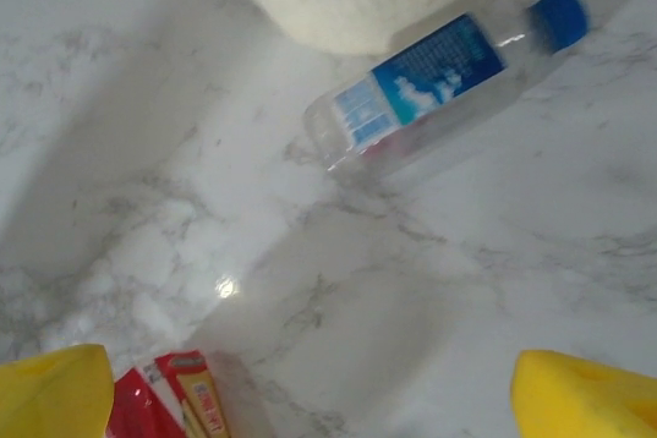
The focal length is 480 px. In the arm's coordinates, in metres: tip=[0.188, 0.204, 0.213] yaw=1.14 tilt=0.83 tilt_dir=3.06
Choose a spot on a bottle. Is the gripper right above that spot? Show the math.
Bottle: pixel (452, 80)
Spot straight below the gripper: (438, 361)
Gap right in the image: about 0.026 m
Gap up in the image: about 0.140 m
Image right, in the arm's axes = (cos(yaw), sin(yaw)) = (cos(1.14), sin(1.14)) = (0.418, 0.909)
Image up, in the arm's axes = (-sin(yaw), cos(yaw)) = (-0.909, 0.418)
Move = gap right * image right + gap up * image up = 0.026 * (0.418, 0.909) + 0.140 * (-0.909, 0.418) = (-0.116, 0.082) m
New position = tip + move = (0.188, 0.204) + (-0.116, 0.082) = (0.072, 0.286) m
Length of the move = sqrt((-0.116)^2 + 0.082^2) = 0.142 m
Lined up (within 0.02 m)? 0.142 >= 0.02, so no
